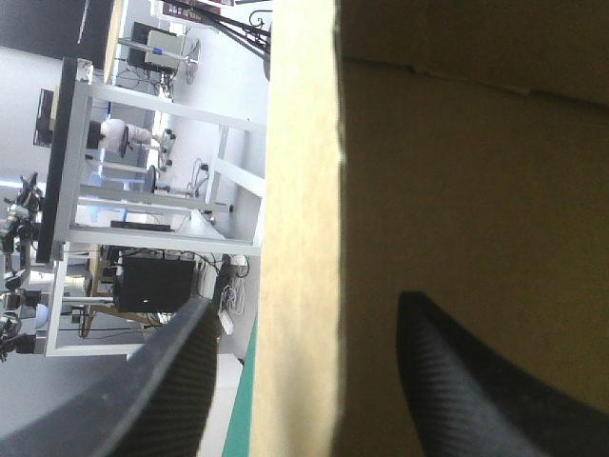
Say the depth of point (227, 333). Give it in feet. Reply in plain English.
In camera coordinates, point (227, 333) has a depth of 8.5 ft.
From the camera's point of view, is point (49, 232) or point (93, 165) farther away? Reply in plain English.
Of point (93, 165) and point (49, 232), the one farther from the camera is point (93, 165).
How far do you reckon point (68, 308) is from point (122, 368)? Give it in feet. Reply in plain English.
A string stretched from point (68, 308) to point (122, 368) would measure 11.2 ft.
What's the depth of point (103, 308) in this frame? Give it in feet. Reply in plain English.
Point (103, 308) sits 10.3 ft from the camera.
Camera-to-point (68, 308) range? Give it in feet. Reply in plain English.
In this image, the depth of point (68, 308) is roughly 10.2 ft.
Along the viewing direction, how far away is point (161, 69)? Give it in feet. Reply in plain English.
In camera coordinates, point (161, 69) has a depth of 15.1 ft.
